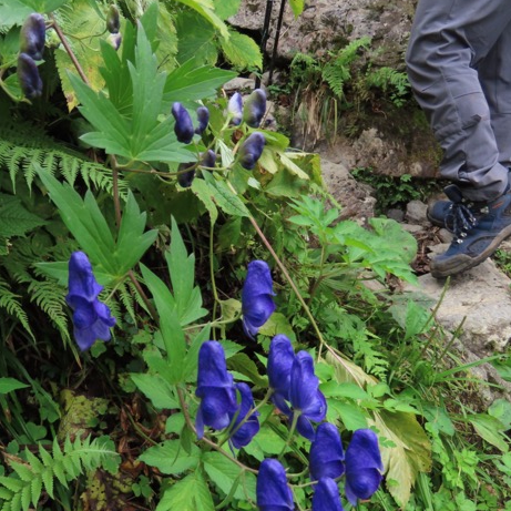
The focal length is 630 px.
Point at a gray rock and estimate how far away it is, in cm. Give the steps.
Pixel: (476, 307)
Edges: (427, 274), (510, 337)
Span in pixels = √((510 - 427)² + (337 - 274)²) = 104 px
Real span ≈ 25.1 cm
Distance from the camera = focal length · real span / span in pixels = 630 · 25.1 / 104 = 152.0 cm
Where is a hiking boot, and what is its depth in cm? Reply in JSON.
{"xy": [480, 228], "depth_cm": 157.7}
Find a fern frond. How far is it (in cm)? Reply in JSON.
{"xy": [27, 155], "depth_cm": 86.0}
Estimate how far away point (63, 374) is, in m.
0.99
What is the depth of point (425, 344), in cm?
130.5
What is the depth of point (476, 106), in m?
1.43
